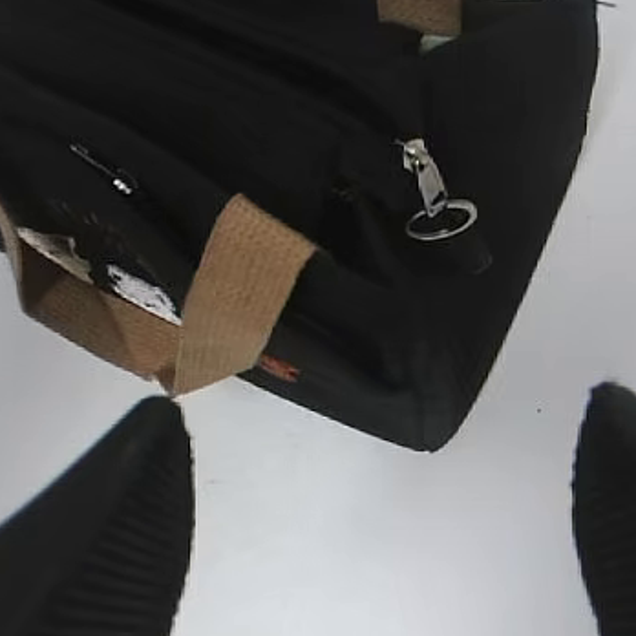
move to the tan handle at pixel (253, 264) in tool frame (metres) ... left 0.03, down 0.02 and forward 0.12
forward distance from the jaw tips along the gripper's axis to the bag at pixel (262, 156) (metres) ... 0.13
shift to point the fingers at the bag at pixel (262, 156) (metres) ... left 0.03 and up 0.00
